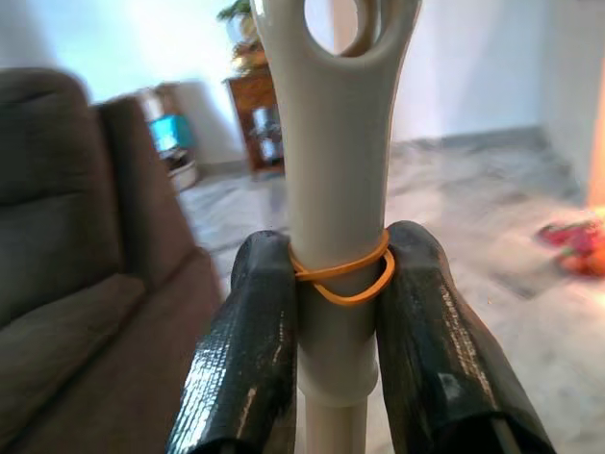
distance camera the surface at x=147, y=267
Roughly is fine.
approx. 82 centimeters
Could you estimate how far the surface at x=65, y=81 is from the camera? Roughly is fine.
approx. 75 centimeters
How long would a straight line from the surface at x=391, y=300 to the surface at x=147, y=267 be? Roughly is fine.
approx. 82 centimeters
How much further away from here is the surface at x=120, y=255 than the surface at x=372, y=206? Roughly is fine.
approx. 72 centimeters
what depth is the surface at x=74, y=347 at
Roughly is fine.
approx. 69 centimeters
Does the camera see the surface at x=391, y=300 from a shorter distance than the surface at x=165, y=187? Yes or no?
yes
